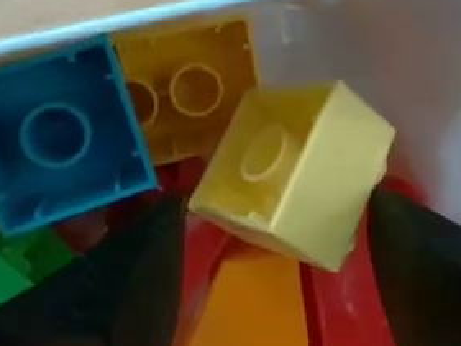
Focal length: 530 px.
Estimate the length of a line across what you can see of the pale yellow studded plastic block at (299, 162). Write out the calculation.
Actual size ≈ 3.4 cm
Edges: (226, 133), (370, 192)
Apparent size = √((370 − 226)² + (192 − 133)²) = 156 px
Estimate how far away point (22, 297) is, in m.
0.064
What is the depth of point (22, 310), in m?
0.060
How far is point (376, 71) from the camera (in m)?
0.139
